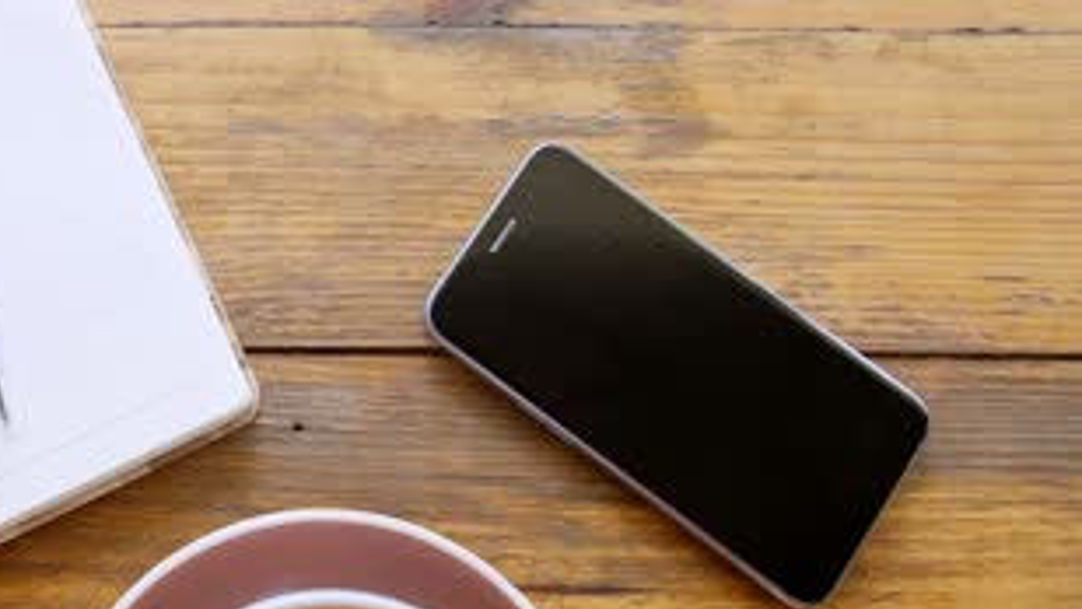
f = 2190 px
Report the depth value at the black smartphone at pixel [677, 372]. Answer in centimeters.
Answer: Somewhere near 60.6 cm.
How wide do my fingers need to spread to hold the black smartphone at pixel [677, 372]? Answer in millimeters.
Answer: 65 mm, roughly.
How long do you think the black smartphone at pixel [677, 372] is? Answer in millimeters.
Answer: Looks like 136 mm.
